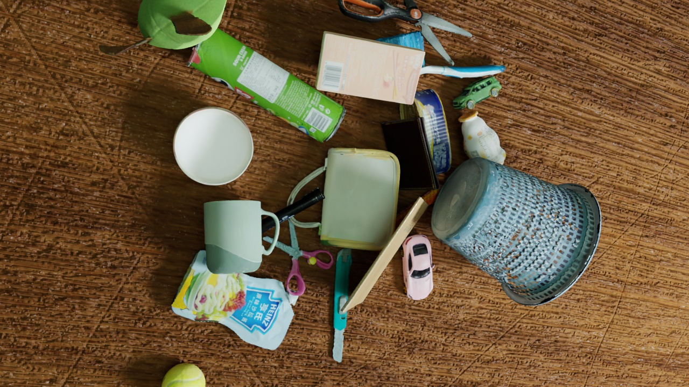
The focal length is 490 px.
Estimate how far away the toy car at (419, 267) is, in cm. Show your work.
Edges: (415, 234), (419, 300)
True size across the view ≈ 11.8 cm
Apparent size = √((419 - 415)² + (300 - 234)²) = 66 px
Distance from the camera = focal length × true size / apparent size = 490 × 11.8 / 66 = 87.6 cm
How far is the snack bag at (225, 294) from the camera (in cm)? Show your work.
Edges: (182, 279), (290, 323)
True size across the view ≈ 18.7 cm
Apparent size = √((290 - 182)² + (323 - 279)²) = 117 px
Distance from the camera = focal length × true size / apparent size = 490 × 18.7 / 117 = 78.3 cm
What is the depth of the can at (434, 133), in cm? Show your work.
Edges: (401, 104), (446, 172)
True size across the view ≈ 13.8 cm
Apparent size = √((446 - 401)² + (172 - 104)²) = 82 px
Distance from the camera = focal length × true size / apparent size = 490 × 13.8 / 82 = 82.5 cm
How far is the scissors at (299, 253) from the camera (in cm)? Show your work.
Edges: (288, 222), (333, 259)
True size across the view ≈ 9.7 cm
Apparent size = √((333 - 288)² + (259 - 222)²) = 58 px
Distance from the camera = focal length × true size / apparent size = 490 × 9.7 / 58 = 81.9 cm
